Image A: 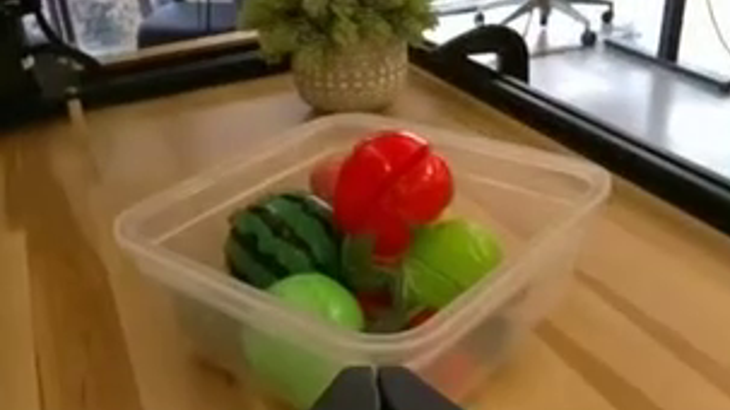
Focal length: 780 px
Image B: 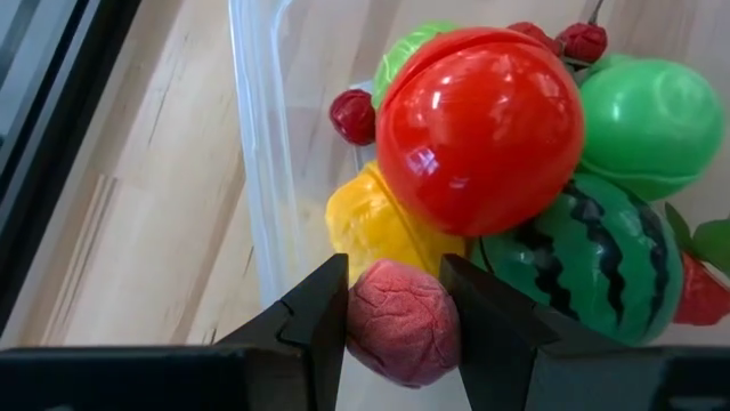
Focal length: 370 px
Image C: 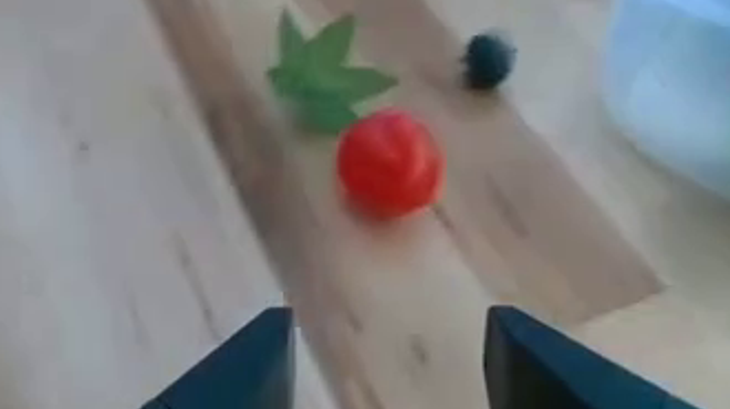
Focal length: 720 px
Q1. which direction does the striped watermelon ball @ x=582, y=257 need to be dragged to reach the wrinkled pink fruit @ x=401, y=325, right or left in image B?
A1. left

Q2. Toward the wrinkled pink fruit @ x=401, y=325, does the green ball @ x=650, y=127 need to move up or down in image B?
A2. down

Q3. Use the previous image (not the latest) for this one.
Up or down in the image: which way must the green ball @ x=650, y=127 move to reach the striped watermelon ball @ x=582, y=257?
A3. down

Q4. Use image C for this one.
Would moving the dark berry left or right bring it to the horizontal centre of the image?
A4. left

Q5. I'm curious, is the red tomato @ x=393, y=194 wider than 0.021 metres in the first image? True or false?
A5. true

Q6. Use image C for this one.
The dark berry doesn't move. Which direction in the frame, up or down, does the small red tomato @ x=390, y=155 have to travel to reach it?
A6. up

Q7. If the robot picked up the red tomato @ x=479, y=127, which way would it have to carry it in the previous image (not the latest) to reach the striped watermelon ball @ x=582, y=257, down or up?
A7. down

